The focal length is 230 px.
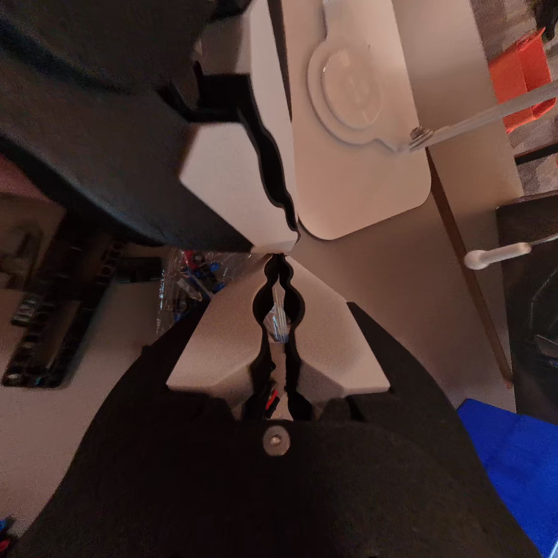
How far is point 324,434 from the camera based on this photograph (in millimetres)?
51

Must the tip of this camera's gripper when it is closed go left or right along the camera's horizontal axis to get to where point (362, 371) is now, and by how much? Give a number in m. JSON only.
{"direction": "right", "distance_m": 0.024}

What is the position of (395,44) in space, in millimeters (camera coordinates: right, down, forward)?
(113, -227, 226)

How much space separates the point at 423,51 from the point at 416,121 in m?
0.08

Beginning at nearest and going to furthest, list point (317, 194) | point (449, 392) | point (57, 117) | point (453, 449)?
1. point (57, 117)
2. point (453, 449)
3. point (317, 194)
4. point (449, 392)

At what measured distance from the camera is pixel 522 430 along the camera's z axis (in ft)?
0.75

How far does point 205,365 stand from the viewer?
0.07 meters

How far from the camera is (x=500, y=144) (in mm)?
306

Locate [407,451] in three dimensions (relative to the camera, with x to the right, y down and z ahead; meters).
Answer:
(0.026, 0.035, 0.048)

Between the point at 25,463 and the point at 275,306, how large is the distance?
16.9 cm

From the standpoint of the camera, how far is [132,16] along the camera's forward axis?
33 millimetres

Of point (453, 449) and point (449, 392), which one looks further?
point (449, 392)

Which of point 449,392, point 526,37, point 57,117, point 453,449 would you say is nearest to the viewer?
point 57,117

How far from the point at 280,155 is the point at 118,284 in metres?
0.12

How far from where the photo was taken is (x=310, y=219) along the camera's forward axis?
0.19 metres

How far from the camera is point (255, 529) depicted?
0.04 metres

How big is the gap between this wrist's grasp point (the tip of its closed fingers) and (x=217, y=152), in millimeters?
97

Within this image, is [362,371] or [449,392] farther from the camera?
[449,392]

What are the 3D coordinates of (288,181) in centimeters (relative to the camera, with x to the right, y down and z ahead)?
(0.4, -4.3, 10.4)

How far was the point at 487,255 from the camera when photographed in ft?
0.39

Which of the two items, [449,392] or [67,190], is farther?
[449,392]

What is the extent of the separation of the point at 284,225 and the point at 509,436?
12.18 inches

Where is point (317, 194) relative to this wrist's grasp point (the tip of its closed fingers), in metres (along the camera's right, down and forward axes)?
(0.032, -0.056, 0.044)

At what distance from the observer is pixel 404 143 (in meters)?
0.23

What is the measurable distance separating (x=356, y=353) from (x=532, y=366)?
1.303 ft

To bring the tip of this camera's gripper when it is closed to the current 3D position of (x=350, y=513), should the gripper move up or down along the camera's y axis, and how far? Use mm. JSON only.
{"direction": "down", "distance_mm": 55}

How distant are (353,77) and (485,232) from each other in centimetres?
24.7
